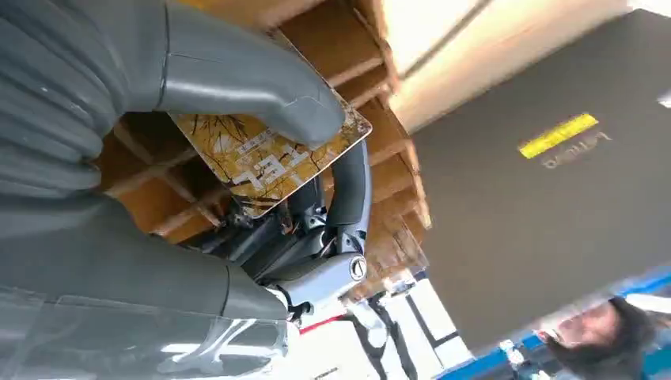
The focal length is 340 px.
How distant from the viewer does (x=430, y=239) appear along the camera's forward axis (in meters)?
0.319

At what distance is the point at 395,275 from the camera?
0.711 ft
